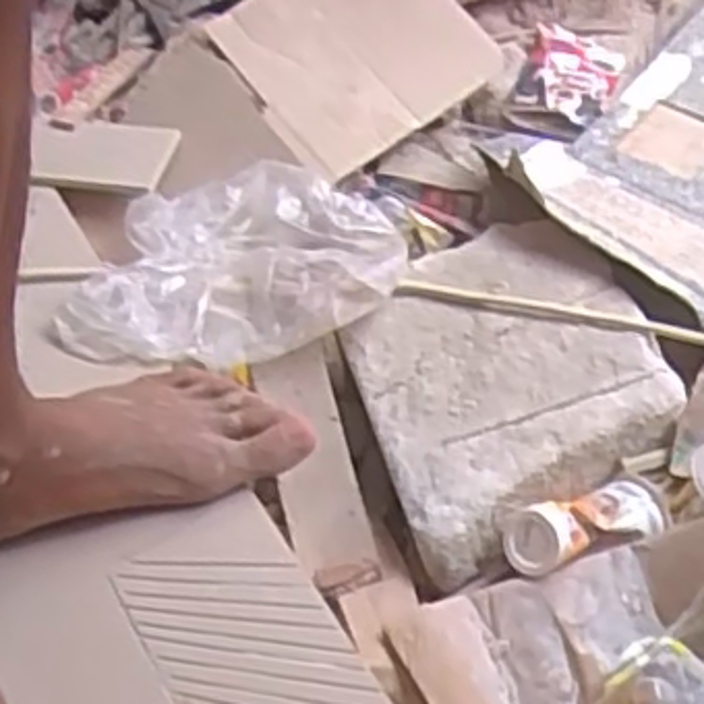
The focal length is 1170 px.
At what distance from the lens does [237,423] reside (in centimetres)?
76.1

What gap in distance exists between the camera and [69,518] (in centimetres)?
73.0

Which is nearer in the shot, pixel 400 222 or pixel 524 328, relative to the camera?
pixel 524 328

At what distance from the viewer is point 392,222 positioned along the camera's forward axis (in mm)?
930

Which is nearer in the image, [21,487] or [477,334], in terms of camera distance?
[21,487]

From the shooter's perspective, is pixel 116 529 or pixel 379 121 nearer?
pixel 116 529

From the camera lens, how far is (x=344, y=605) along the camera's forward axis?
0.728 meters

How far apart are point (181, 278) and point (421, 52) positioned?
11.26 inches

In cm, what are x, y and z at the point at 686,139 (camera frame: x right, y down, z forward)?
(28.2, -17.9, 96.9)

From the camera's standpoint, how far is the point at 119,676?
670 millimetres

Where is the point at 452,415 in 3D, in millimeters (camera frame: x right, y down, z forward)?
(67, 42, 770)

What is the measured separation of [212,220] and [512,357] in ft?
0.893

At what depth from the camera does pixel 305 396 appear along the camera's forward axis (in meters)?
0.835

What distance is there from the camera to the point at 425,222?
93.7 cm

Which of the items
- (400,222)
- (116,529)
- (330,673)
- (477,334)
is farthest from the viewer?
(400,222)

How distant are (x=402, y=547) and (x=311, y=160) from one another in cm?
34.5

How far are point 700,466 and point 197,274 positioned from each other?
0.390 meters

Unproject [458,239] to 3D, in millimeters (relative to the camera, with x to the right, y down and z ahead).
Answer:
(84, -88, 914)

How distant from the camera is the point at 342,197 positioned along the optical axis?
930 millimetres

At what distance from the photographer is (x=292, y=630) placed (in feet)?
2.233

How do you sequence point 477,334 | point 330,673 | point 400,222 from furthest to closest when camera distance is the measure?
point 400,222 → point 477,334 → point 330,673

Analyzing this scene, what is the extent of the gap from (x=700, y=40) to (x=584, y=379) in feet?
1.383

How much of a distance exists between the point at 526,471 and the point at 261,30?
1.587 feet
